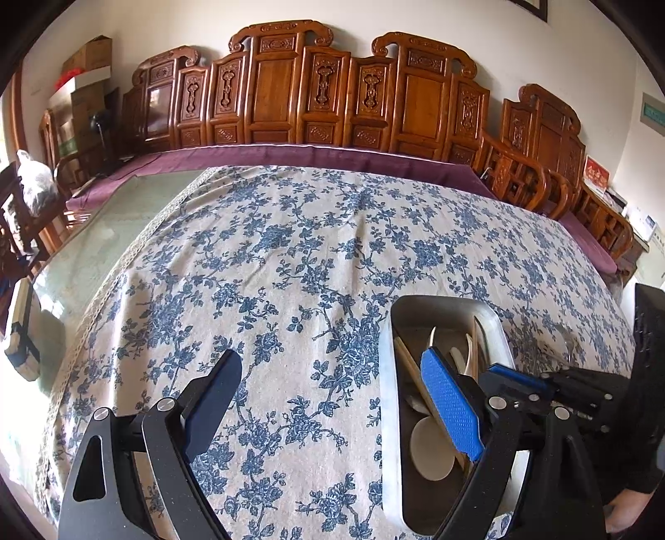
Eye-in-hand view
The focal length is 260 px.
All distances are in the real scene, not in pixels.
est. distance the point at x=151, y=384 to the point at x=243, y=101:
127.0 cm
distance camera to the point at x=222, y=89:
91.8 cm
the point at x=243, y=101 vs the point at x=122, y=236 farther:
The point at x=243, y=101
